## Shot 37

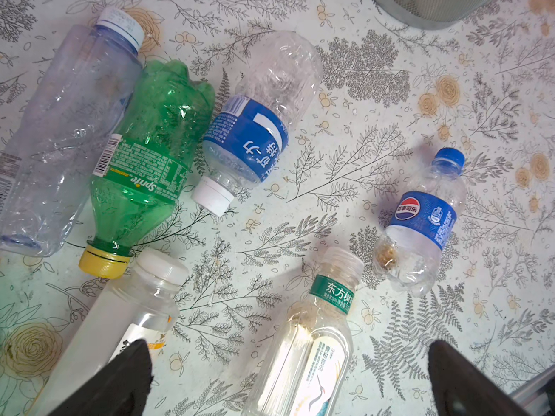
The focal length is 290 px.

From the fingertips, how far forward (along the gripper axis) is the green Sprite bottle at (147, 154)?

Around 13.4 cm forward.

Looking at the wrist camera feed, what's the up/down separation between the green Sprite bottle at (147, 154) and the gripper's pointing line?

I'd say 1.9 cm up.

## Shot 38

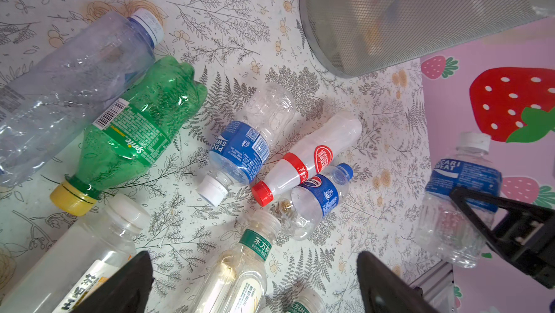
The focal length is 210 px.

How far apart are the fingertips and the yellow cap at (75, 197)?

About 16.7 cm.

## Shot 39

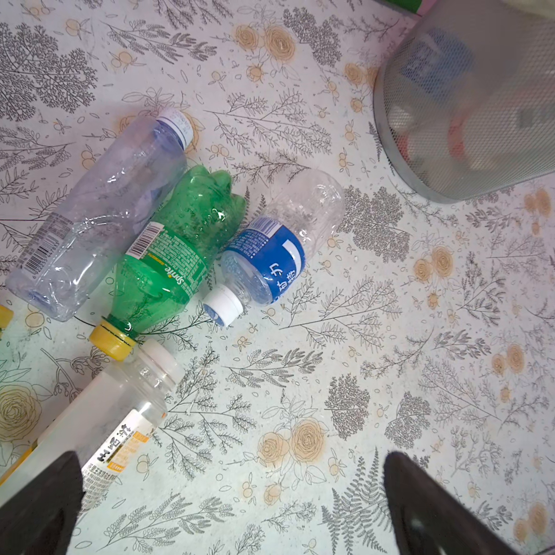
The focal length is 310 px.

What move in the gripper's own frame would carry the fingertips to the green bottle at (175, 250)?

Head 4.1 cm to the left, 1.1 cm up and 15.6 cm forward.

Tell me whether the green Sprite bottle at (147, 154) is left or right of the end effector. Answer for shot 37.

The answer is left.

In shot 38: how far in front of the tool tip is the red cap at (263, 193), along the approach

The red cap at (263, 193): 16.5 cm.

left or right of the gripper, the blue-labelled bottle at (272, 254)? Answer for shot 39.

Confirmed: right.

